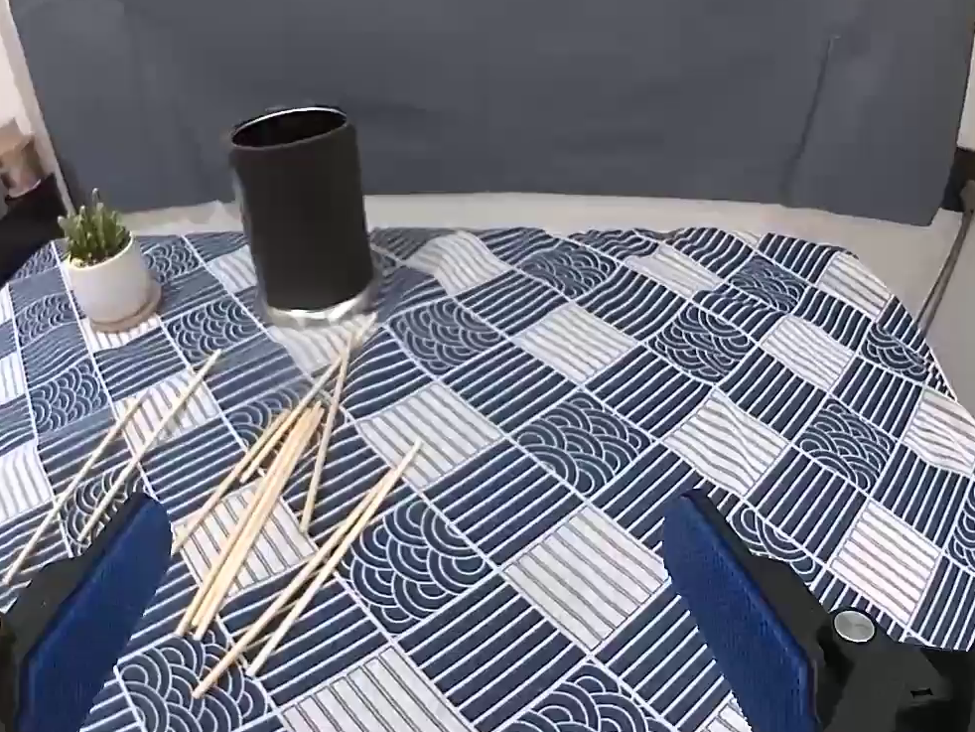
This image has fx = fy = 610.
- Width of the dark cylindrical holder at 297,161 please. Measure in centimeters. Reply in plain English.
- Width-wise, the dark cylindrical holder at 297,161 comes in at 9.9 centimeters.
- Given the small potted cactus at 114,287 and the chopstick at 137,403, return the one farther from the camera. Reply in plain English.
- Ranking the small potted cactus at 114,287 and the chopstick at 137,403 by depth, the farther comes out as the small potted cactus.
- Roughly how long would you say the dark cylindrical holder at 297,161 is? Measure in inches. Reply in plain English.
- In real life, the dark cylindrical holder at 297,161 is about 7.4 inches long.
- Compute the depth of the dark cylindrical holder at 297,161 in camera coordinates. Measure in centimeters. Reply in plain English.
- Measured from the camera, the dark cylindrical holder at 297,161 is 43.8 centimeters away.
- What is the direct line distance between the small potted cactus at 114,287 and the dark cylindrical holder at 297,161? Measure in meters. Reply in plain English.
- The distance from the small potted cactus at 114,287 to the dark cylindrical holder at 297,161 is 0.218 meters.
